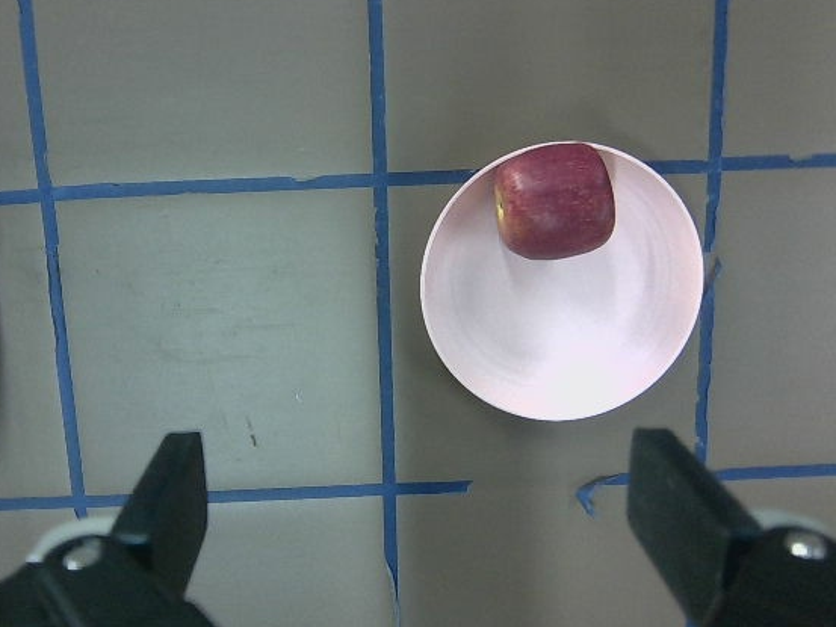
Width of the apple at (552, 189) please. I'd say 7 cm.
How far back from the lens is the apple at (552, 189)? Roughly 43 cm.
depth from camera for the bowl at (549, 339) About 52 cm.
